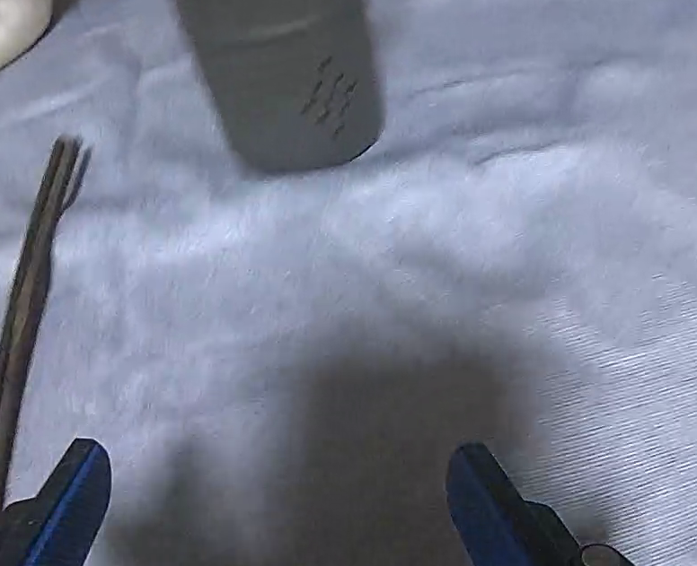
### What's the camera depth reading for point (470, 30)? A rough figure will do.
roughly 29 cm

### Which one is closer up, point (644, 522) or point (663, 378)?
point (644, 522)

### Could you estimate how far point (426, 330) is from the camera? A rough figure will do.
roughly 18 cm

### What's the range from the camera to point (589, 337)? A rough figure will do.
roughly 17 cm

